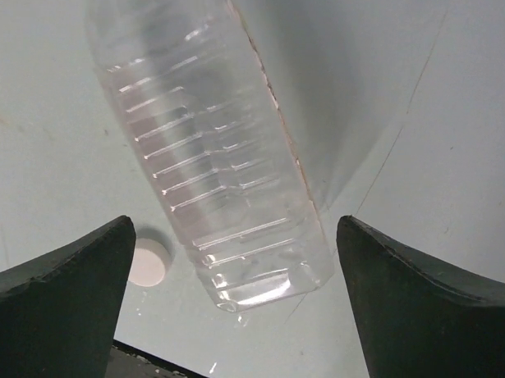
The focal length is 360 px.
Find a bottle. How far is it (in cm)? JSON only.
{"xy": [183, 80], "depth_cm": 17.0}
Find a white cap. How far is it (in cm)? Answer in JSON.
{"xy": [149, 262], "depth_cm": 28.6}
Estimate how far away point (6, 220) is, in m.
0.29
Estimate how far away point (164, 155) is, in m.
0.18
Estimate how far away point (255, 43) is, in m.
0.23
